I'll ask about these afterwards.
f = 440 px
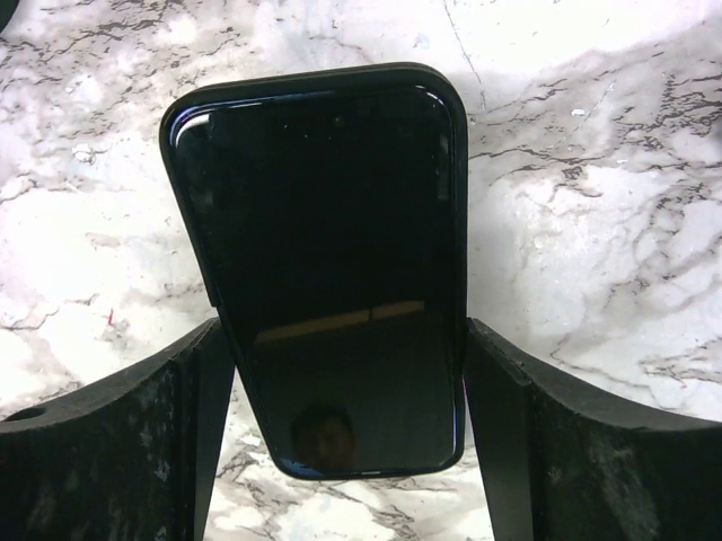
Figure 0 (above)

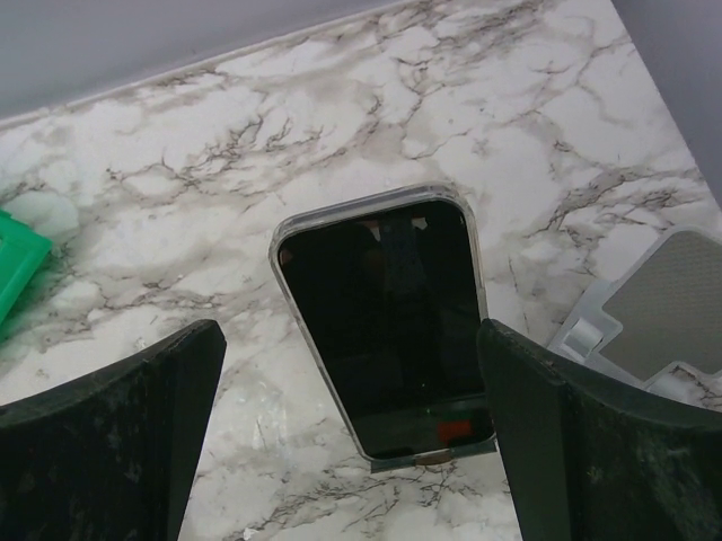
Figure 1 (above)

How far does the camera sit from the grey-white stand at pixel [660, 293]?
211 millimeters
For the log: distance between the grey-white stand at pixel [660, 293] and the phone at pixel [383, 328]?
139 millimeters
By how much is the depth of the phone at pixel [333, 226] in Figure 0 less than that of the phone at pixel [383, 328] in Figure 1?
58 millimeters
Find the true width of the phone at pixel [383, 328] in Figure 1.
75 millimeters
